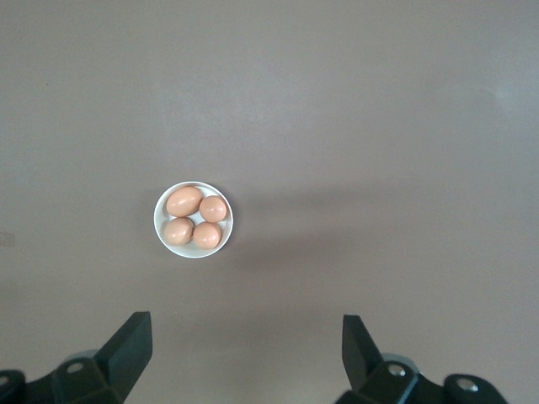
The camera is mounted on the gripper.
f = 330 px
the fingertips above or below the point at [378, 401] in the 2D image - above
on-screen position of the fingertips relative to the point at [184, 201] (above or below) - below
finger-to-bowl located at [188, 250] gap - 14.4 in
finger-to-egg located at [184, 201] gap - 14.1 in
